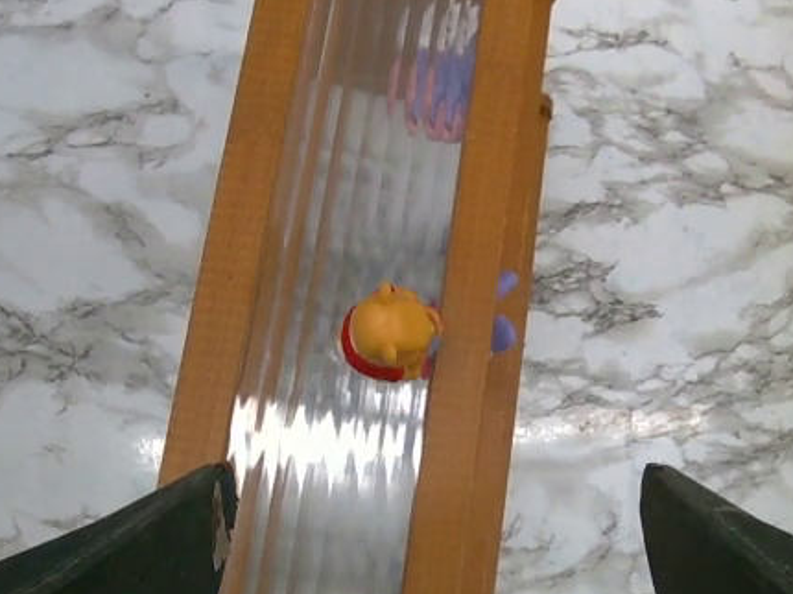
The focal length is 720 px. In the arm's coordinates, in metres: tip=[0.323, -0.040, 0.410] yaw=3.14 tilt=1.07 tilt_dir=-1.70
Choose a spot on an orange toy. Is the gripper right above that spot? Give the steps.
Orange toy: at (393, 329)
Going straight down, the gripper lands at: (379, 498)
Offset right in the image ≈ -0.002 m
Offset up in the image ≈ 0.048 m
Image right, in the arm's axes = (cos(yaw), sin(yaw)) = (cos(3.14), sin(3.14)) = (-1.000, 0.002)
Image up, in the arm's axes = (-sin(yaw), cos(yaw)) = (-0.002, -1.000)
Move = offset right × image right + offset up × image up = -0.002 × (-1.000, 0.002) + 0.048 × (-0.002, -1.000) = (0.002, -0.048) m
Goal = tip + move = (0.323, -0.040) + (0.002, -0.048) = (0.325, -0.088) m
Length of the move = √(0.002² + (-0.048)²) = 0.048 m
Lined up (within 0.02 m)? 0.048 ≥ 0.02, so no
